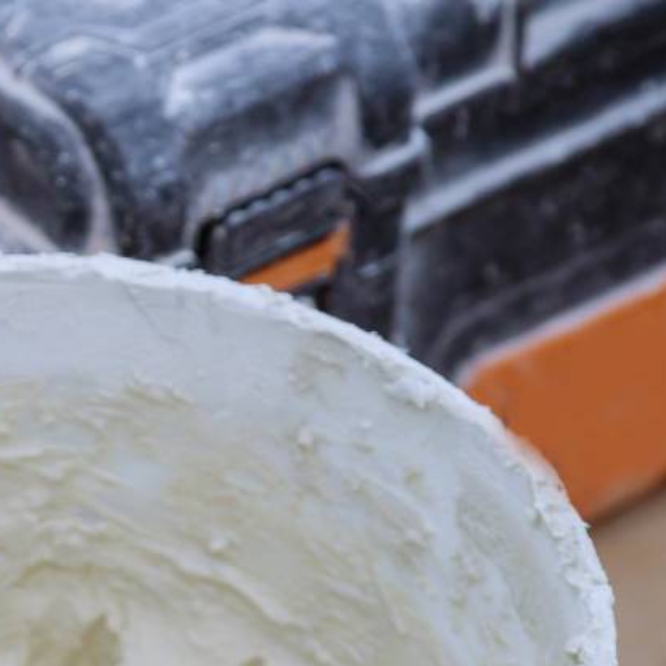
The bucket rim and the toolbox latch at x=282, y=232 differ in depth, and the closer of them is the bucket rim.
